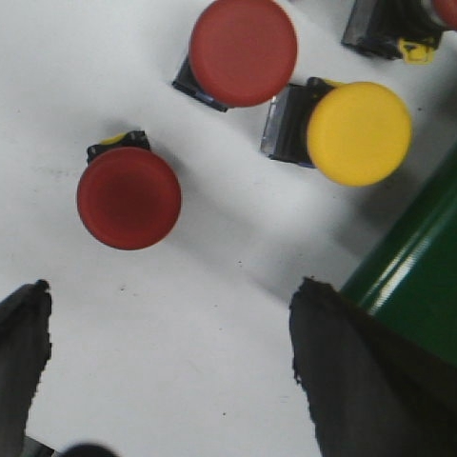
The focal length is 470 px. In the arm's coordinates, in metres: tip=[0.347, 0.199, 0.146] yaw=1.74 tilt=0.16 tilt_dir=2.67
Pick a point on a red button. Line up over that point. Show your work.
Red button: at (129, 192)
Spot straight below the gripper: (144, 210)
Error right in the picture ≈ -0.010 m
Error up in the picture ≈ 0.025 m
Picture right, in the arm's axes = (cos(yaw), sin(yaw)) = (cos(1.74), sin(1.74)) = (-0.168, 0.986)
Picture up, in the arm's axes = (-sin(yaw), cos(yaw)) = (-0.986, -0.168)
Move = error right × picture right + error up × picture up = -0.010 × (-0.168, 0.986) + 0.025 × (-0.986, -0.168) = (-0.023, -0.014) m
Target = tip + move = (0.347, 0.199) + (-0.023, -0.014) = (0.324, 0.185) m
Distance to move = √((-0.023)² + (-0.014)²) = 0.027 m
Lined up already (within 0.02 m)? 0.027 ≥ 0.02, so no
